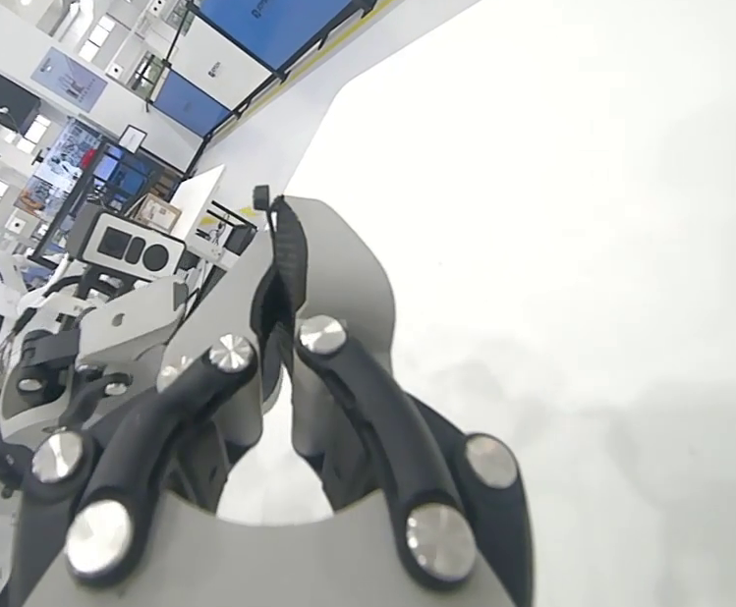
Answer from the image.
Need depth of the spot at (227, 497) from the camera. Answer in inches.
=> 15.8 inches
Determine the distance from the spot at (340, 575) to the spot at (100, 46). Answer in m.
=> 6.640 metres
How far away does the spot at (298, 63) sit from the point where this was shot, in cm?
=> 349.8 centimetres
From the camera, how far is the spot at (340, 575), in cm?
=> 6.4 centimetres
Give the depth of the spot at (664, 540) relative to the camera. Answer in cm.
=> 19.1 centimetres
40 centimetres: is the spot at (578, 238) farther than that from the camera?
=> nope
